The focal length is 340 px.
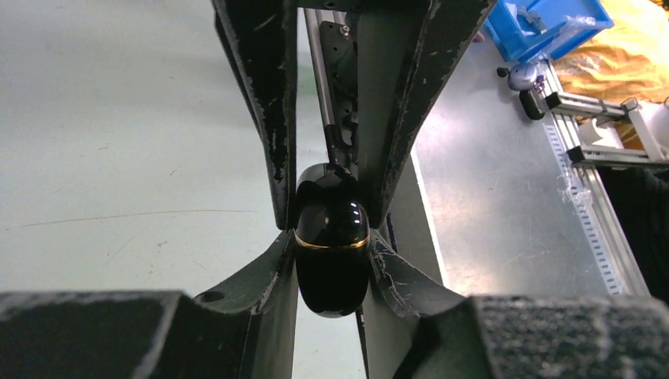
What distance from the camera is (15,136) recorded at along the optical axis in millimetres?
289

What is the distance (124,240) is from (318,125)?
244 mm

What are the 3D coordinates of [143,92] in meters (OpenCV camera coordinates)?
(-0.200, -0.100, 0.349)

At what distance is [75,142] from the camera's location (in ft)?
1.006

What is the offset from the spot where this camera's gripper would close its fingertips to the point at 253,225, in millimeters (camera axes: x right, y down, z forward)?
(-84, 17, 200)

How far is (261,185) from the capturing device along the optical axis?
0.369m

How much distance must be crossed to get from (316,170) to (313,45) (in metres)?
0.402

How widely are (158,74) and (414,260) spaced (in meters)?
0.358

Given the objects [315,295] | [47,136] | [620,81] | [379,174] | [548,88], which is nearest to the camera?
[315,295]

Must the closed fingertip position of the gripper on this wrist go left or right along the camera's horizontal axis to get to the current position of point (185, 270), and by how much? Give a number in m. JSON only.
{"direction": "left", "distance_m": 0.136}

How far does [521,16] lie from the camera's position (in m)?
0.749

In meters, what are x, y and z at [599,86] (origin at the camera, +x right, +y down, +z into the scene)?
(0.759, -0.299, 0.973)

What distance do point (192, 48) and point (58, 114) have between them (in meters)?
0.153

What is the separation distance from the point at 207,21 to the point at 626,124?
0.908m

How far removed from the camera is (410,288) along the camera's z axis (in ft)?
0.261

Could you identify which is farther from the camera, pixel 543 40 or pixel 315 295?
pixel 543 40

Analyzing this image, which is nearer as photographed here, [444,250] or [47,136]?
[47,136]

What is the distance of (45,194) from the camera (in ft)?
0.930

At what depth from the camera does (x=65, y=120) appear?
1.016ft

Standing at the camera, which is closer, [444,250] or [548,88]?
[444,250]

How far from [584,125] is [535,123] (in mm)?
164

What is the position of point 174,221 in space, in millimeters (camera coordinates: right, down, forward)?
(-153, 30, 319)

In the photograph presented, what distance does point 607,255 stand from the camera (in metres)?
0.587

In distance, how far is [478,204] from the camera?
1.619 feet

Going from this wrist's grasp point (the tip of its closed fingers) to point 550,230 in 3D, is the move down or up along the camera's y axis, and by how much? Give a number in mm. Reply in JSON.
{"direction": "down", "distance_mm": 46}

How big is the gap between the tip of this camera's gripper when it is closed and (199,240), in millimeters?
218

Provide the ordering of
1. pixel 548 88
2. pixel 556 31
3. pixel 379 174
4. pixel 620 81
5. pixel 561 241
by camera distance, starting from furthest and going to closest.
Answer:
pixel 620 81 > pixel 548 88 > pixel 556 31 > pixel 561 241 > pixel 379 174
